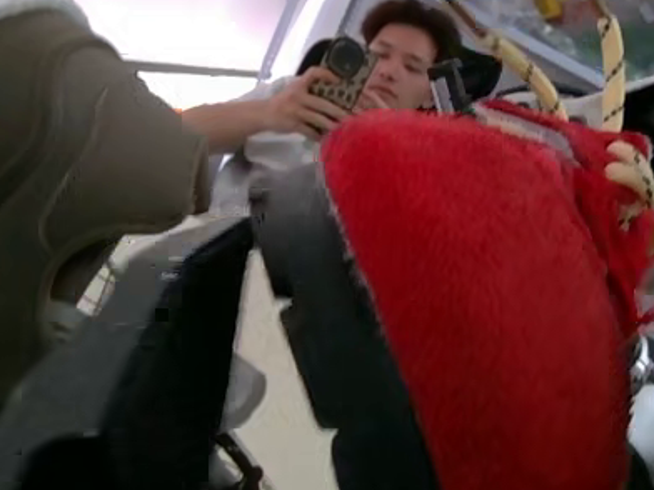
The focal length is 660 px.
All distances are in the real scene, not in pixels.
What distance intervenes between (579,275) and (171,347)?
0.05 meters

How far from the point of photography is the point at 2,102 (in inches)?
6.69

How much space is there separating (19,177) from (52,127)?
0.049 feet

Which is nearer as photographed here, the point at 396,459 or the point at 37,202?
the point at 396,459

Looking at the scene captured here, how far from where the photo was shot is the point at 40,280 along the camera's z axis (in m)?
0.19

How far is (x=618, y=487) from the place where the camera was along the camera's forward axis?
3.27 inches

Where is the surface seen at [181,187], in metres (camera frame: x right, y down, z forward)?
(-0.040, -0.017, 0.189)

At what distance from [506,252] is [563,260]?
10 mm

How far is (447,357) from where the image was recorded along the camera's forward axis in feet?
0.26

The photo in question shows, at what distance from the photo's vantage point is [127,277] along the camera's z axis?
80 millimetres

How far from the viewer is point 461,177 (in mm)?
88

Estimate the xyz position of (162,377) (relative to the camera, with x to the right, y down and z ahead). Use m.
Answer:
(-0.017, 0.014, 0.072)

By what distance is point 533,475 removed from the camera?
77 millimetres

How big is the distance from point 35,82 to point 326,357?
0.13 m

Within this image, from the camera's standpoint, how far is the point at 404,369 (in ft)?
0.26

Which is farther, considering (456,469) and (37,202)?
(37,202)

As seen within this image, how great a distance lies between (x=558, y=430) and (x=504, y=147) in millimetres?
40

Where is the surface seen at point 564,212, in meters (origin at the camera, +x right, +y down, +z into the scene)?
(0.035, -0.005, 0.093)

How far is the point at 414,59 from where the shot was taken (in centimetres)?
107.6
